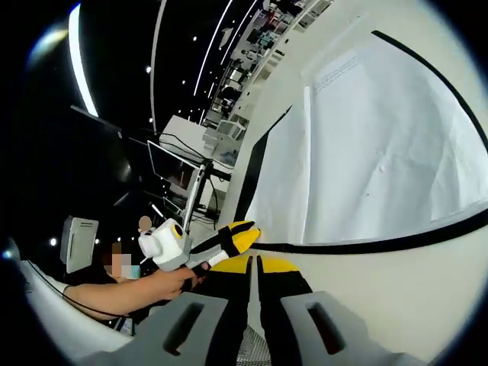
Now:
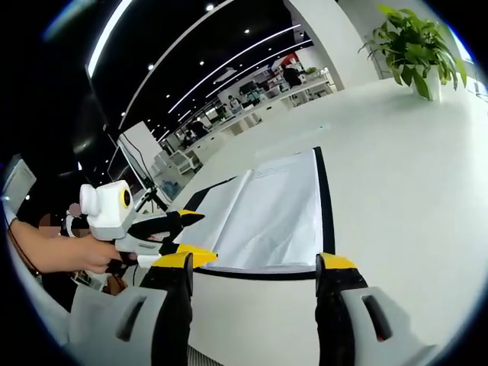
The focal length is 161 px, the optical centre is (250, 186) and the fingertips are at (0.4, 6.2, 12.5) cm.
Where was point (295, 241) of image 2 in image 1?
[461, 154]
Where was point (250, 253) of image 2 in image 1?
[383, 202]
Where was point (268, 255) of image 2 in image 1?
[424, 198]
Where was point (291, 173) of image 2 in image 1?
[366, 62]
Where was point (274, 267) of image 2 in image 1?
[447, 218]
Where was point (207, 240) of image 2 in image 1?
[293, 205]
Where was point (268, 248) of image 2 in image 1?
[414, 181]
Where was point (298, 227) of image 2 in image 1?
[448, 120]
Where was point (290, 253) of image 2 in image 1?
[466, 183]
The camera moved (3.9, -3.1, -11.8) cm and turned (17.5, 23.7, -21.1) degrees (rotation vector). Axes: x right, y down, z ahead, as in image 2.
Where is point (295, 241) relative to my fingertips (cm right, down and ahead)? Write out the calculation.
In image 1: (461, 154)
Lens distortion: too large to triangulate
Depth by eye ≈ 18.4 cm
Right of the camera ≈ 5.4 cm
Down from the camera ≈ 6.7 cm
From the fingertips = (right, down, depth) − fingertips = (5.4, 6.7, 18.4) − (0.4, 6.2, 12.5) = (5.0, 0.5, 5.9) cm
Between the fingers? no
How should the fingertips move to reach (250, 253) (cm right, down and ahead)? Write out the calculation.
In image 1: (383, 202)
Lens distortion: too large to triangulate
Depth by eye ≈ 21.7 cm
Right of the camera ≈ 0.0 cm
Down from the camera ≈ 9.6 cm
From the fingertips = (right, down, depth) − fingertips = (0.0, 9.6, 21.7) − (0.4, 6.2, 12.5) = (-0.4, 3.4, 9.2) cm
Between the fingers? no
